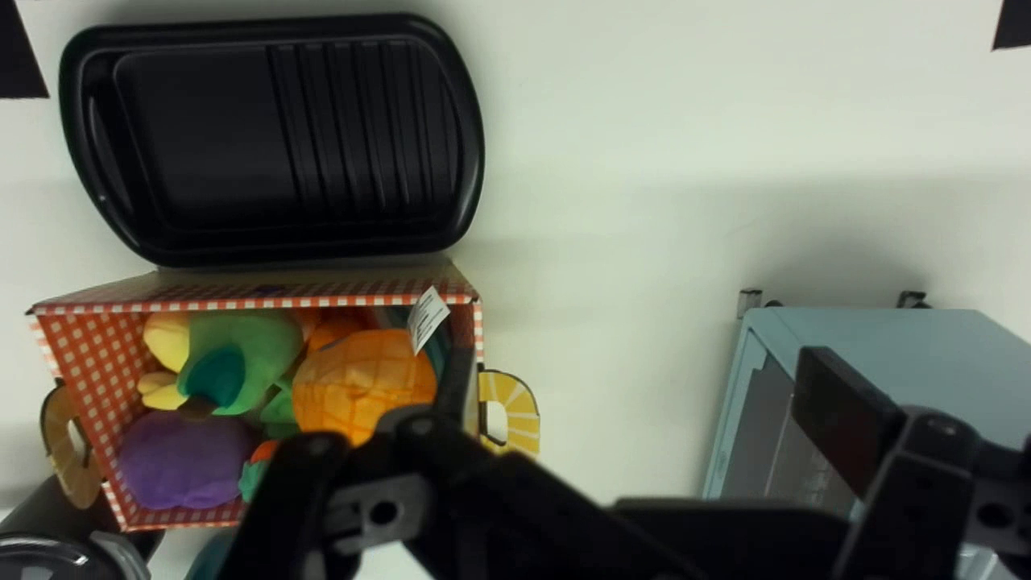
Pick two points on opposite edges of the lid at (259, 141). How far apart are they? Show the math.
Real size ≈ 25.8 cm
Endpoints: (69, 150), (482, 132)
Apparent size = sqrt((482 - 69)^2 + (150 - 132)^2) = 413 px
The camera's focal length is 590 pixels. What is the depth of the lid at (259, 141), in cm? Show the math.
Distance from the camera = focal length * real size / apparent size = 590 * 25.8 / 413 = 36.9 cm
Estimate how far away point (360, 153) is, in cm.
40.5
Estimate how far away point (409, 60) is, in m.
0.378
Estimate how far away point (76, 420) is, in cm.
37.5
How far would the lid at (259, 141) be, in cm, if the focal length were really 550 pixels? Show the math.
Distance from the camera = focal length * real size / apparent size = 550 * 25.8 / 413 = 34.4 cm
